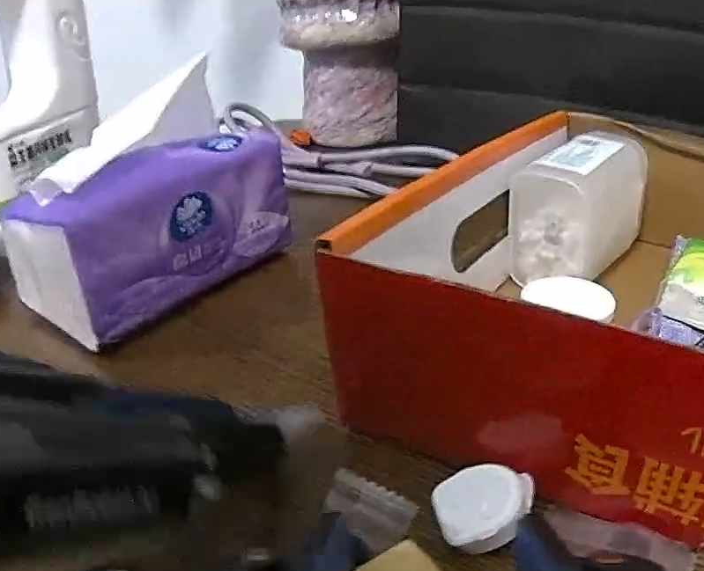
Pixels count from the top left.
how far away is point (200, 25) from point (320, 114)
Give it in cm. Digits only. 32.6
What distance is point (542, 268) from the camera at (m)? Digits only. 0.299
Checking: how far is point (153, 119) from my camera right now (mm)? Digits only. 308
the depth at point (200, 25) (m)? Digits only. 0.786
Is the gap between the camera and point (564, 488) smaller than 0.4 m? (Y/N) Y
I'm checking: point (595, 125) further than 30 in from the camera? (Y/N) N
